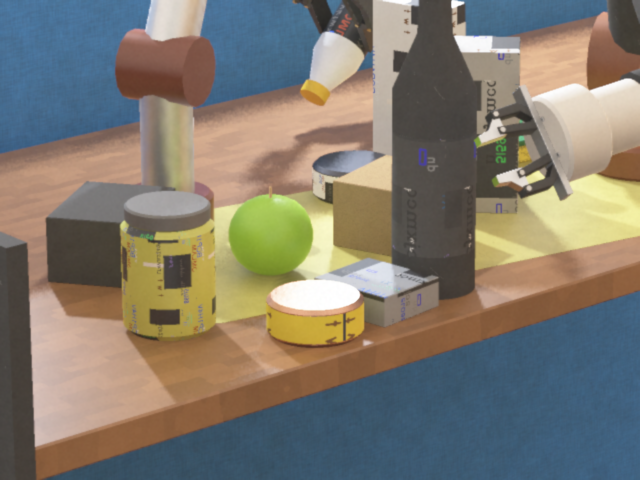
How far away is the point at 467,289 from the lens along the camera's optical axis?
2700 millimetres

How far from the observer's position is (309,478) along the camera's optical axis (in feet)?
11.678

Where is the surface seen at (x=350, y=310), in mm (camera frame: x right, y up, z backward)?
(26, -61, -2571)

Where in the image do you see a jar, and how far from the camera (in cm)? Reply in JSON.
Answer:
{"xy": [168, 266], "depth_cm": 256.2}

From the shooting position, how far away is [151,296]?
2.573m

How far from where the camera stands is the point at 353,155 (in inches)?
117.94

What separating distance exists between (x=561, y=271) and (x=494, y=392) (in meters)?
0.989

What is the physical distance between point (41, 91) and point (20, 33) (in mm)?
71

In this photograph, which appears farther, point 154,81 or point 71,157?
point 71,157

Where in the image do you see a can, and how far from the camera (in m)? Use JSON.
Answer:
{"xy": [315, 314], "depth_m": 2.559}

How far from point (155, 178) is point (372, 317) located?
1.093ft

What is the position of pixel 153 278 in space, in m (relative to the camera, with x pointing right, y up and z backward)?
(-0.143, -0.033, -2.567)

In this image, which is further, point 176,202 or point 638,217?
point 638,217

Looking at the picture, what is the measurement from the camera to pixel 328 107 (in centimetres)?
329.4

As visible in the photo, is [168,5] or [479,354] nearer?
[168,5]

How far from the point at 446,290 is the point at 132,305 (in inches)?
11.53

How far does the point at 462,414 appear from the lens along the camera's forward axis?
12.166 feet

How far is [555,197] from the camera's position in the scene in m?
2.976

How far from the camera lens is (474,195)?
8.803 ft
